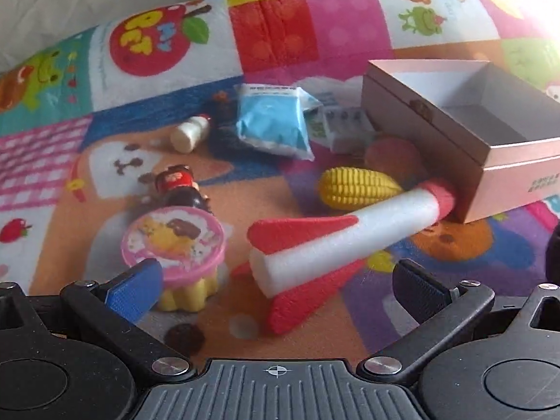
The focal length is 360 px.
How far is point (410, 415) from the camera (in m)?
0.047
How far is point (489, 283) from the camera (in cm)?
20.5
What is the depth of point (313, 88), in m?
0.441
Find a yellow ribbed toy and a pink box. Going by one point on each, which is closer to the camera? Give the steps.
Yellow ribbed toy: at (343, 187), depth ≈ 25.0 cm
Pink box: at (498, 153), depth ≈ 22.5 cm
Comparison: 22.5 < 25.0
Closer to the camera: pink box
